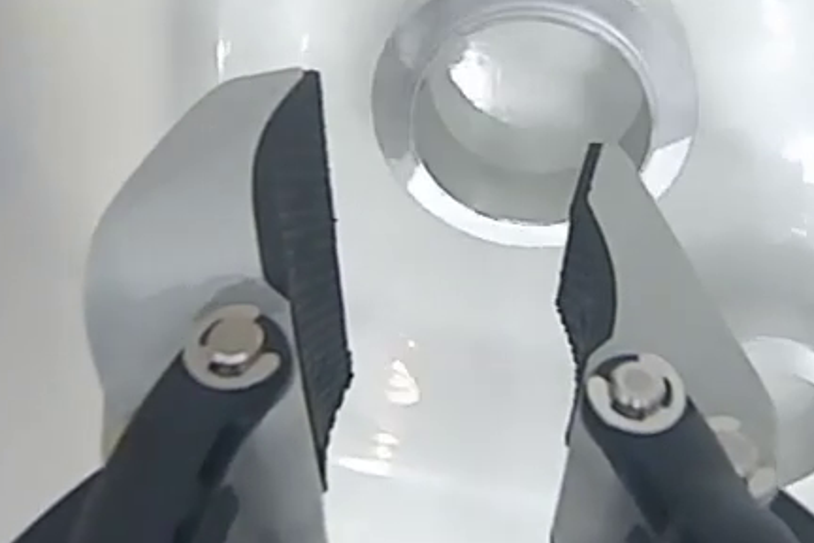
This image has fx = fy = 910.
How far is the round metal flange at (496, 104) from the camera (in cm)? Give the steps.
Actual span ~ 4.9 cm
Endpoints: (387, 157), (675, 18)
Span in pixels = sqrt((675 - 387)**2 + (157 - 18)**2) = 320 px
Distance from the camera = focal length * actual span / span in pixels = 910 * 4.9 / 320 = 13.9 cm
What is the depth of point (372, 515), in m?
0.220
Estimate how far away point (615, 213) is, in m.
0.119
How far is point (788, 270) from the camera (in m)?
0.163
